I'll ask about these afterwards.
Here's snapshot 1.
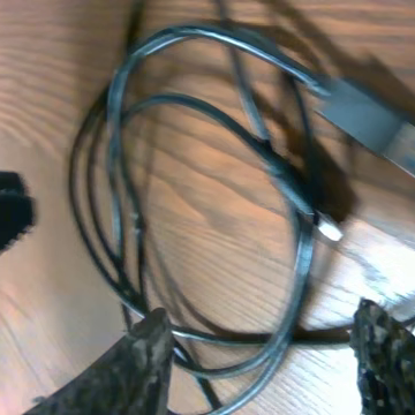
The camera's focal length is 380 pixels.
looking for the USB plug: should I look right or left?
Right.
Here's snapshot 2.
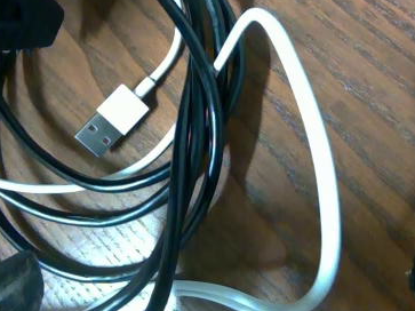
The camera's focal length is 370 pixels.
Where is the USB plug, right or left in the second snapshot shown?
Left.
